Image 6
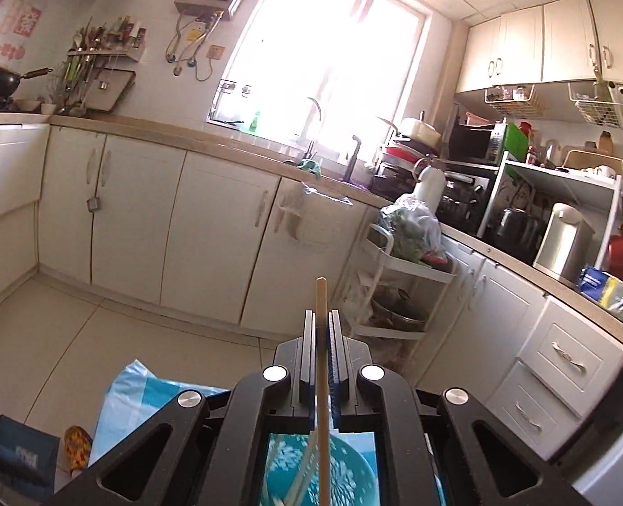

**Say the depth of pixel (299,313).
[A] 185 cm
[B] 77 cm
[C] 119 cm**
C

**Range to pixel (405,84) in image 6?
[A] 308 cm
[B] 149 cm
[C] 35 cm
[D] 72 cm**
B

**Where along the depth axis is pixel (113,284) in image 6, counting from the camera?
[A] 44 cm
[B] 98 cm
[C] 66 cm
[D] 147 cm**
B

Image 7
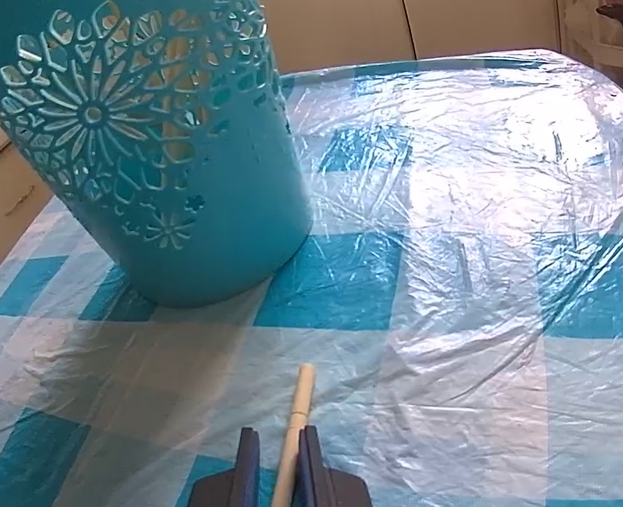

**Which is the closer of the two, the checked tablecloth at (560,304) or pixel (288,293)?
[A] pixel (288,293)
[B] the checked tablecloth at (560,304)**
B

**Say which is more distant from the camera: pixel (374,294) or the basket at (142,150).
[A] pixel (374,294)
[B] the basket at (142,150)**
A

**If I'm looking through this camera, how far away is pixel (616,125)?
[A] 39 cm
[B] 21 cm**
B

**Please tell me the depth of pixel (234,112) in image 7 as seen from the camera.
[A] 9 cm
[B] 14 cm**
B

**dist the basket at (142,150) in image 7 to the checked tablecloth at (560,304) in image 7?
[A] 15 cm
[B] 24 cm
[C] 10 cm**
A

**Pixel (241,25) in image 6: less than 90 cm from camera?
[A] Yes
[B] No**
B

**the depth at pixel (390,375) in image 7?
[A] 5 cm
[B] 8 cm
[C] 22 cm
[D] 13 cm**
D

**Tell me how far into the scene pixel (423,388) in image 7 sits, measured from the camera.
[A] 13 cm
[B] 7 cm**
A

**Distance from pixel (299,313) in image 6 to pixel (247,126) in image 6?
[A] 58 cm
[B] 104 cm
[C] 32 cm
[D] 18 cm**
B

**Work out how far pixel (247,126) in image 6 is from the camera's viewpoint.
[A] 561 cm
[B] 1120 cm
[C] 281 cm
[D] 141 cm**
D

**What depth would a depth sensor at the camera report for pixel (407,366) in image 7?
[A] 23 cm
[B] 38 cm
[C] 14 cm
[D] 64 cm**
C

